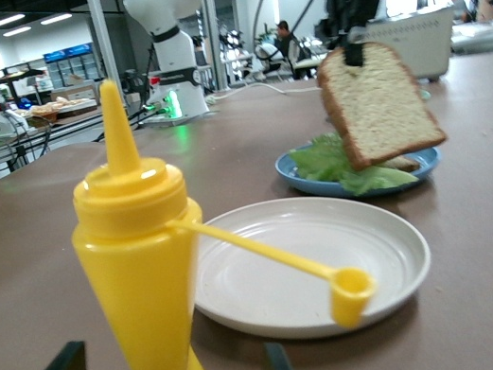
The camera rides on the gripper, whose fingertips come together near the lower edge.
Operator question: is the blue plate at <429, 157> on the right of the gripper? yes
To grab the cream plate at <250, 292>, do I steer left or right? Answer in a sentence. Relative to my fingers, the cream plate at <250, 292> is on my right.
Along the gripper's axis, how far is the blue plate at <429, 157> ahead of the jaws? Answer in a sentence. The along-axis distance from the fingertips to the blue plate at <429, 157> works out to 0.302 metres.
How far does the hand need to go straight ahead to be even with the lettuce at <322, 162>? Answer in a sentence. Along the tool axis, the lettuce at <322, 162> sits beyond the tool tip by 0.295 metres.
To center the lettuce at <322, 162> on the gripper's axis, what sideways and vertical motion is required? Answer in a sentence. To line the gripper up with the lettuce at <322, 162> in its own frame, it should move 0.162 metres right and 0.100 metres up.
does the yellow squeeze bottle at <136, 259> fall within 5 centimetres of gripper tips no
